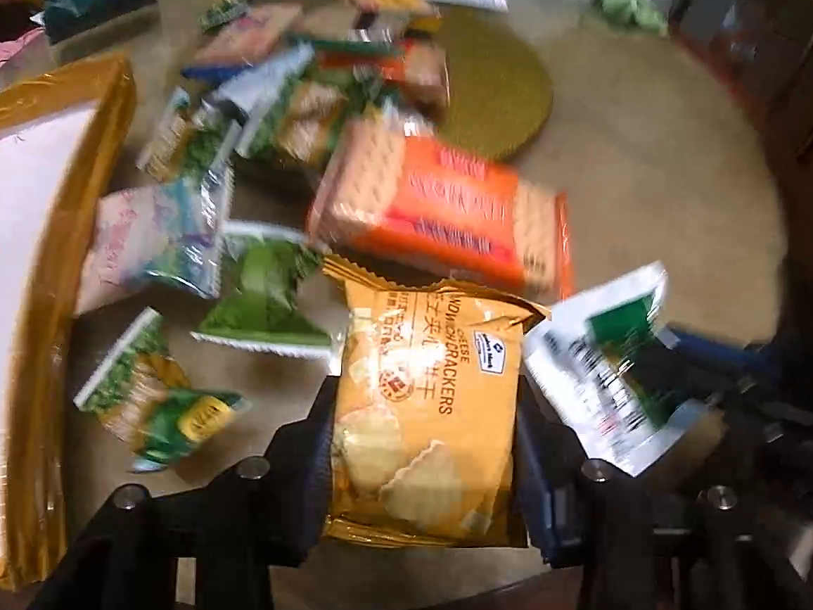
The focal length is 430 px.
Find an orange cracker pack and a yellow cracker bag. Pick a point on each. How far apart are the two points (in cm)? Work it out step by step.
Orange cracker pack: pixel (449, 217), depth ≈ 17.9 cm
Yellow cracker bag: pixel (421, 407), depth ≈ 9.8 cm
Gap across the image ≈ 5.7 cm
Depth gap = 17.9 - 9.8 = 8.1 cm
Straight-line distance = sqrt(gap across the image^2 + depth gap^2) = sqrt(5.7^2 + 8.1^2) = 9.9 cm
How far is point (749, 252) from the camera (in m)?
0.289
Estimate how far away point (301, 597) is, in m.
0.141
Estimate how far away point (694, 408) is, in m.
0.148
